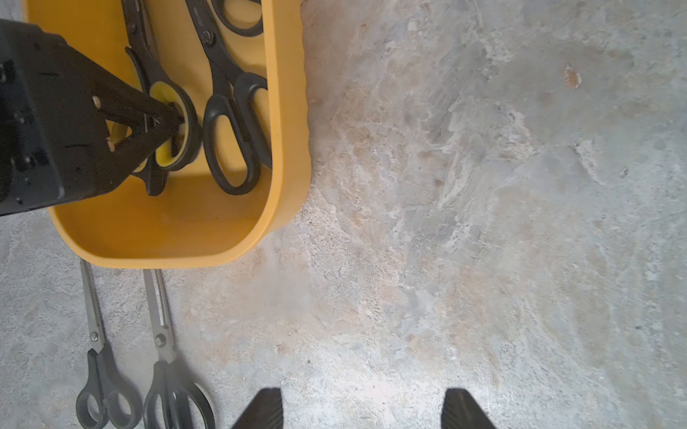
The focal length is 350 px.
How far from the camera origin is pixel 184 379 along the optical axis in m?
0.281

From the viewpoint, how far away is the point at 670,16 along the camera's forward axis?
0.165 metres

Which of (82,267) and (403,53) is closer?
(403,53)

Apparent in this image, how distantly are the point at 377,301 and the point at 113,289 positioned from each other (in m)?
0.231

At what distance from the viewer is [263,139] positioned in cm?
23.8

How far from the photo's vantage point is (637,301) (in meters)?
0.181

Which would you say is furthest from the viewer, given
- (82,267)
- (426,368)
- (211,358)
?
(82,267)

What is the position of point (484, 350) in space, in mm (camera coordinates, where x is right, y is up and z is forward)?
(86, -78, 210)

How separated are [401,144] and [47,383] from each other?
39.0cm

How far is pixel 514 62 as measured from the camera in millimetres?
190

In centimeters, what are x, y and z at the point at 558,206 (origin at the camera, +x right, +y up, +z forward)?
(12.2, 0.4, 18.9)

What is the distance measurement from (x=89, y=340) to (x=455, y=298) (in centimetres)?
31.9

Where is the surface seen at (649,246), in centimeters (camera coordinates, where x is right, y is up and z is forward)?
(16.3, -1.6, 17.7)

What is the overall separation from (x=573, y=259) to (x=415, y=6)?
6.52 inches

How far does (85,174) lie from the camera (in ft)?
0.561

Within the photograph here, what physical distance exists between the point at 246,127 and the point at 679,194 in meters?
0.254

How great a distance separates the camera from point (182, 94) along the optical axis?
0.256 meters

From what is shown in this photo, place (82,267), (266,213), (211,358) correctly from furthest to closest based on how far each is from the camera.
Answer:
1. (82,267)
2. (211,358)
3. (266,213)

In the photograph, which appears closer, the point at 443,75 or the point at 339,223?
the point at 443,75

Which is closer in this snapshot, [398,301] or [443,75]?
[443,75]

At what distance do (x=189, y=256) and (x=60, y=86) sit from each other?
3.75 inches

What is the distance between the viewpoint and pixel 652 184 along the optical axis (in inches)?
6.85

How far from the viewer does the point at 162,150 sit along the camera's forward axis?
0.858ft
